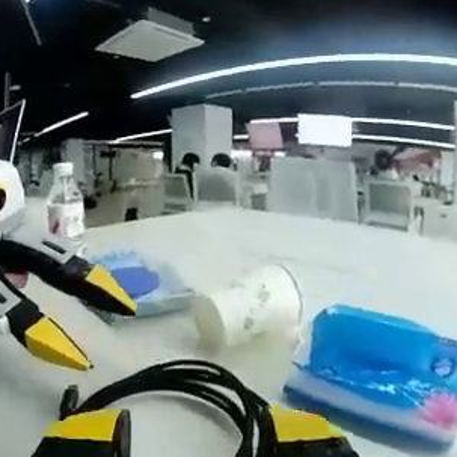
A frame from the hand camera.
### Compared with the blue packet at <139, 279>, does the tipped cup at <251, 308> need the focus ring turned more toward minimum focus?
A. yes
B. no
A

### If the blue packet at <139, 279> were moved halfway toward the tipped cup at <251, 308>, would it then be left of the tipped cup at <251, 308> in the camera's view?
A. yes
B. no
A

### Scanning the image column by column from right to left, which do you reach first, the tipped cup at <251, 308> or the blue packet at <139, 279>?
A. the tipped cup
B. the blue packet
A

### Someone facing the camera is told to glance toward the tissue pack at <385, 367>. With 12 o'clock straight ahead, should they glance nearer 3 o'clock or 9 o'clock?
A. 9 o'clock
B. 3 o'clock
A

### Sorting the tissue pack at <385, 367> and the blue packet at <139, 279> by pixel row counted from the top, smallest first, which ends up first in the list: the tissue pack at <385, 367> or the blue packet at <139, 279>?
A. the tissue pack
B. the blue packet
B

